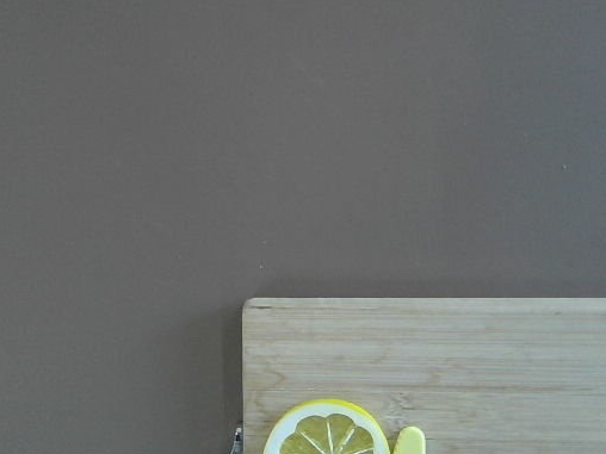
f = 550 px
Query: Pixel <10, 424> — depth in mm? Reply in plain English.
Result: From the viewpoint of this photo, pixel <10, 424> is 276 millimeters away.
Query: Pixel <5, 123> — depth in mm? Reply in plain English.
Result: From the viewpoint of this photo, pixel <5, 123> is 265 millimeters away.
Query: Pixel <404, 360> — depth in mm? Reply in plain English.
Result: From the viewpoint of this photo, pixel <404, 360> is 255 millimeters away.
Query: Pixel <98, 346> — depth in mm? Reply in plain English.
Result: From the viewpoint of this photo, pixel <98, 346> is 273 millimeters away.
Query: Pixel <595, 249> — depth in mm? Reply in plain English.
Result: From the viewpoint of this photo, pixel <595, 249> is 270 millimeters away.
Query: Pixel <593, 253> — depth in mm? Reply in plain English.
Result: From the viewpoint of this photo, pixel <593, 253> is 271 millimeters away.
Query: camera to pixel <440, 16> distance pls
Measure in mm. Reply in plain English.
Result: In this image, the depth of pixel <440, 16> is roughly 262 millimeters.
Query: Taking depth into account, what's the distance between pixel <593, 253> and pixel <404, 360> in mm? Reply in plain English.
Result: The segment joining pixel <593, 253> and pixel <404, 360> has a length of 105 millimeters.
